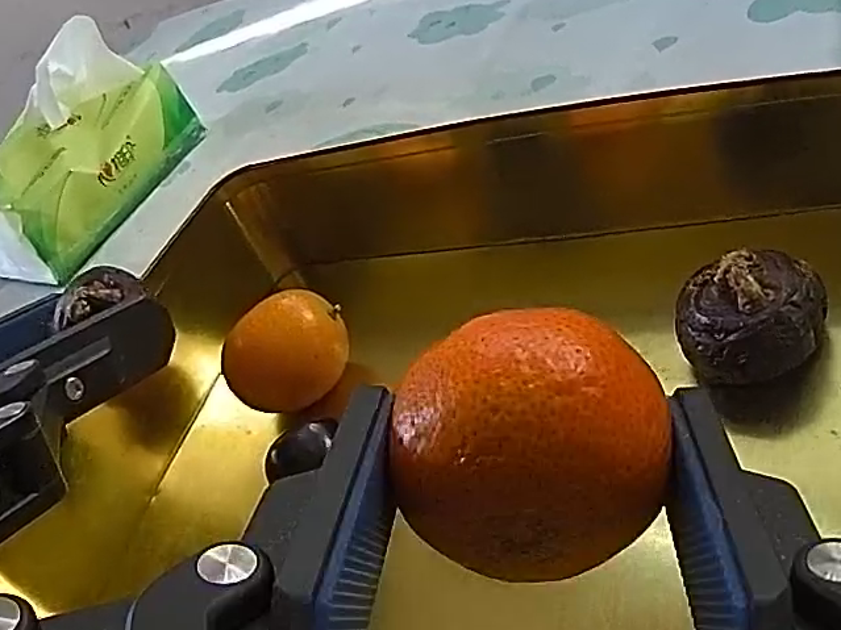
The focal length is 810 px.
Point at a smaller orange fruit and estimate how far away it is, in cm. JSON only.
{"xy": [282, 355], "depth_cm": 22.5}
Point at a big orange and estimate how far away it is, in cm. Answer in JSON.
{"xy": [531, 438], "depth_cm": 9.8}
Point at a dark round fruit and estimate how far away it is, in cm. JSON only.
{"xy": [749, 315], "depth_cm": 18.3}
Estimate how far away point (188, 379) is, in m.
0.251
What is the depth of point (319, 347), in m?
0.229
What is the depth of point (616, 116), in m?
0.228
